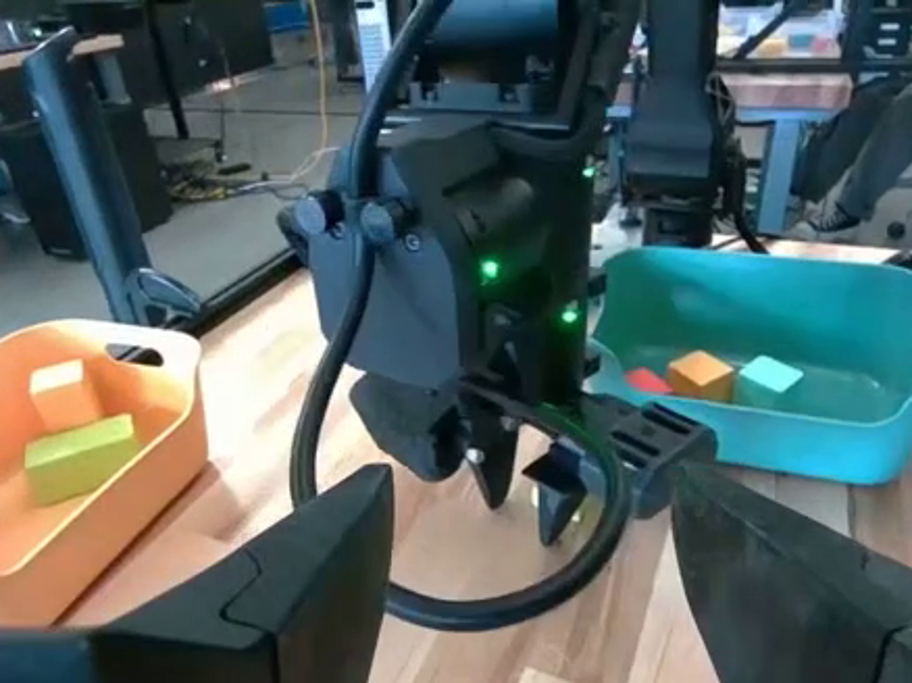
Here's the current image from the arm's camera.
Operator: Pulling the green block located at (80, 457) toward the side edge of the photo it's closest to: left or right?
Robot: Left.
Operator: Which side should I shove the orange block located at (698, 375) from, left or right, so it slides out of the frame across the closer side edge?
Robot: Left.
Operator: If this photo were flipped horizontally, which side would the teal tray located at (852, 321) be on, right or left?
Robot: Left.
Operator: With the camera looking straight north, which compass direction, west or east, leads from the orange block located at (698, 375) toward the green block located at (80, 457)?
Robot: West.
